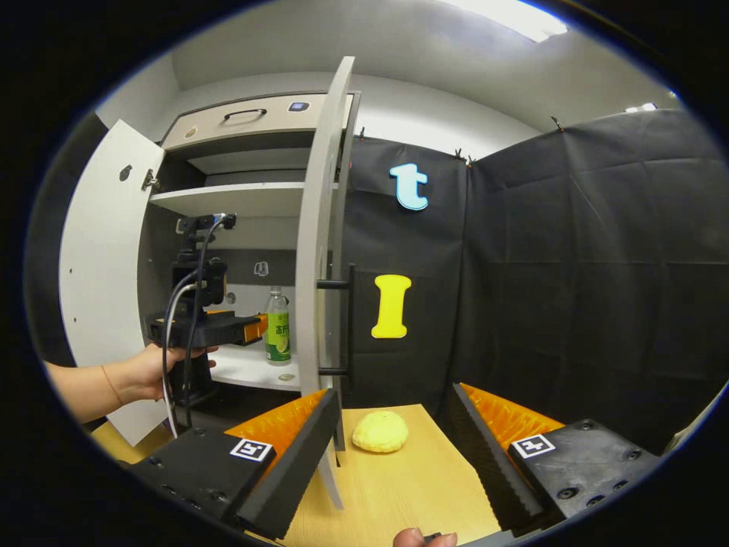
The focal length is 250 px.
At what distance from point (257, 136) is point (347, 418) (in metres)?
1.018

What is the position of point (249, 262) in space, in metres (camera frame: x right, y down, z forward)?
(-0.368, -0.043, 0.723)

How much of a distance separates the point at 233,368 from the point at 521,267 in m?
1.023

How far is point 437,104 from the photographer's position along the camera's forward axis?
6.278 feet

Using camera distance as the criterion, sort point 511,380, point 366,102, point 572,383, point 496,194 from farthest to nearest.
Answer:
point 366,102 > point 496,194 > point 511,380 > point 572,383

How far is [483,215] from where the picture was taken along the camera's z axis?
1.049 m

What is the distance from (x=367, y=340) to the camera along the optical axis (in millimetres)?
1068

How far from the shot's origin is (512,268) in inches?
33.57

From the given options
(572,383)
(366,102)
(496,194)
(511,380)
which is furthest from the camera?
(366,102)

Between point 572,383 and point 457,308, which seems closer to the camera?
point 572,383

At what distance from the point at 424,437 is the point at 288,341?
564 millimetres

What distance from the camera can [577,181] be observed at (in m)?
0.547

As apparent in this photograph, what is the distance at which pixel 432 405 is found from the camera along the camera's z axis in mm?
1120

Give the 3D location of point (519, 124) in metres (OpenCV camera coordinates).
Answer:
(1.994, -2.324, 2.212)

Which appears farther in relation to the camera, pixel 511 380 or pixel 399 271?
pixel 399 271

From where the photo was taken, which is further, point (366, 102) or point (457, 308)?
point (366, 102)

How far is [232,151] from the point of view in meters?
0.512

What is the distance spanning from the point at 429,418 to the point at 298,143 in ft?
3.554

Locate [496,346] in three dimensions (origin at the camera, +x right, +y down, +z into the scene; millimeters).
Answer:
(552, 353, 882)

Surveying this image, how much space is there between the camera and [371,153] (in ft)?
3.579

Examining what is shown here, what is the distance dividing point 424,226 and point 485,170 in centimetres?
48.7

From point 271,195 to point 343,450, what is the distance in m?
0.717

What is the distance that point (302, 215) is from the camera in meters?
0.196
